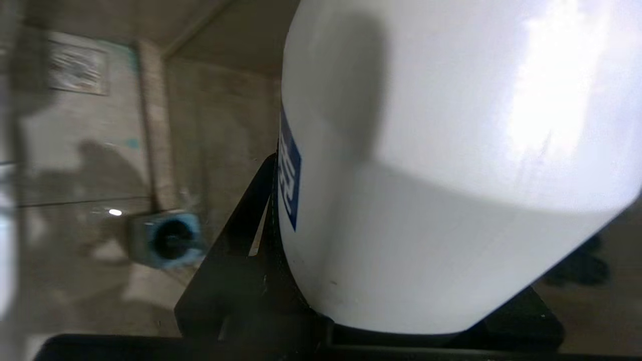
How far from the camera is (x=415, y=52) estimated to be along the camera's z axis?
0.041m

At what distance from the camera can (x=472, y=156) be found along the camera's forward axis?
0.139 ft

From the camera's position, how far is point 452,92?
0.040 metres

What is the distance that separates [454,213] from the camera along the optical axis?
4.6 centimetres

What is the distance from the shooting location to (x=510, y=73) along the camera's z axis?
4.1 cm

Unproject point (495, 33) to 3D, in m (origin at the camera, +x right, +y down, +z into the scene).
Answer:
(0.022, -0.019, 0.040)

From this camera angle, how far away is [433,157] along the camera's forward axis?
42 millimetres

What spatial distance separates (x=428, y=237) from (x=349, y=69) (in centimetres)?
2.7

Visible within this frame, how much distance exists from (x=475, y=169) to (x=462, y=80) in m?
0.012

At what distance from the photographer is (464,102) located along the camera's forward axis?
0.133ft

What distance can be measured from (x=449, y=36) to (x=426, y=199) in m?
0.021

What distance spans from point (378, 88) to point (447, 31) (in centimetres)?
1.1

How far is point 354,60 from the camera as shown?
1.72 inches

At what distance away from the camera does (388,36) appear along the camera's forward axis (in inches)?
1.67

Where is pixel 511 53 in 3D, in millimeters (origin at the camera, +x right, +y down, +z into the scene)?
(24, -16, 40)

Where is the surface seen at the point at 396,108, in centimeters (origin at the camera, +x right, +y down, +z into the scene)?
(1.0, -0.9, 4.2)

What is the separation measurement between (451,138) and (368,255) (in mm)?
23
